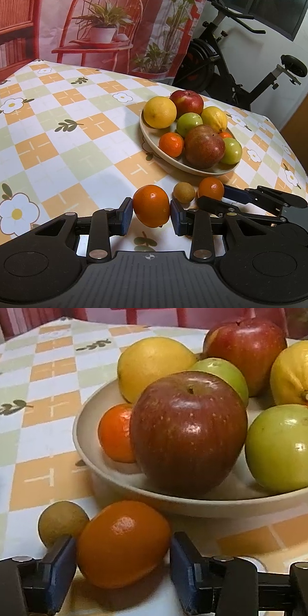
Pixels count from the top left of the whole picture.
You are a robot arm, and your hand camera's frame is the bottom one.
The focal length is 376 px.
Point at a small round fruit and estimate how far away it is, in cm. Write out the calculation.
Location: (60, 523)
Opposite edges: (38, 529), (86, 513)
Span in the image = √((86 - 38)² + (529 - 513)²) = 51 px
Actual span ≈ 2.5 cm
Distance = focal length × actual span / span in the image = 376 × 2.5 / 51 = 18.4 cm
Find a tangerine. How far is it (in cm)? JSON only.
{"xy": [123, 544], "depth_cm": 13.6}
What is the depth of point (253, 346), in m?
0.24
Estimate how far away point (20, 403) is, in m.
0.36
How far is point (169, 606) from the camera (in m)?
0.15
